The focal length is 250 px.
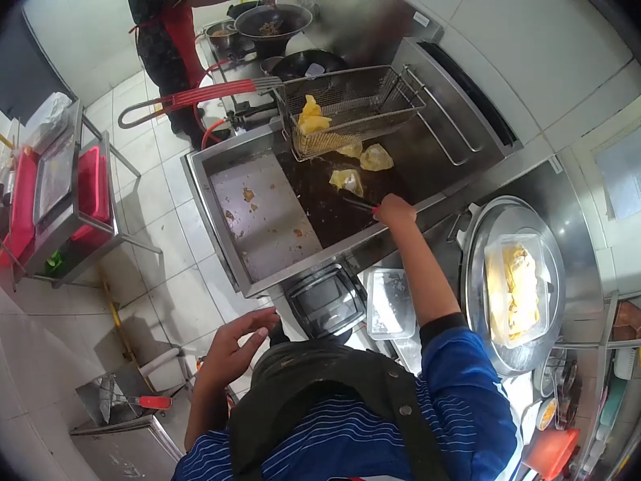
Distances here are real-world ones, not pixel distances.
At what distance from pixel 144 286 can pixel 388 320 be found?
149.8cm

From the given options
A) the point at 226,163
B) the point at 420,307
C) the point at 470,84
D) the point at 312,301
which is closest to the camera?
the point at 420,307

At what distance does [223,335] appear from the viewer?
28.3 cm

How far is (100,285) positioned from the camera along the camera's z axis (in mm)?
1145

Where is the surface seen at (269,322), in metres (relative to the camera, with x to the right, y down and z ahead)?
(-0.071, 0.114, 0.325)

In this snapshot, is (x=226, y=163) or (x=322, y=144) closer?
(x=322, y=144)

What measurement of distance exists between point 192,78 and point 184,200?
82.7 centimetres

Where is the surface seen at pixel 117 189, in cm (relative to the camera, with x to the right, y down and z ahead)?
(-159.2, -40.5, 141.5)

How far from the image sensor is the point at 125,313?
1.230 m

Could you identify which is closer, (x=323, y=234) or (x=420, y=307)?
(x=420, y=307)

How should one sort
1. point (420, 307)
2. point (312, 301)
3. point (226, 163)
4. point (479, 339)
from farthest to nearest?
point (312, 301), point (226, 163), point (420, 307), point (479, 339)

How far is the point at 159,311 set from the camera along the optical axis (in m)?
1.301

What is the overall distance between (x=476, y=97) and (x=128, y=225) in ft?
6.835

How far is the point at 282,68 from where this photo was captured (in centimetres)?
77.6

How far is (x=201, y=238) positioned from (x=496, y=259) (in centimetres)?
150.7

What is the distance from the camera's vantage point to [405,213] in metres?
0.469

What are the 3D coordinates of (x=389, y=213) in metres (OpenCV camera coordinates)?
(0.136, -0.053, 0.469)

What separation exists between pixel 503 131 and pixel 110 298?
2103 mm

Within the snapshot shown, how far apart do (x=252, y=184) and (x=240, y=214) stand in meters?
0.095

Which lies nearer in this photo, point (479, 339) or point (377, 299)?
point (479, 339)

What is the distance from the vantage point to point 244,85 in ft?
1.036

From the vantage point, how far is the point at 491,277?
1.417ft

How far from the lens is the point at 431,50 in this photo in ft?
1.470
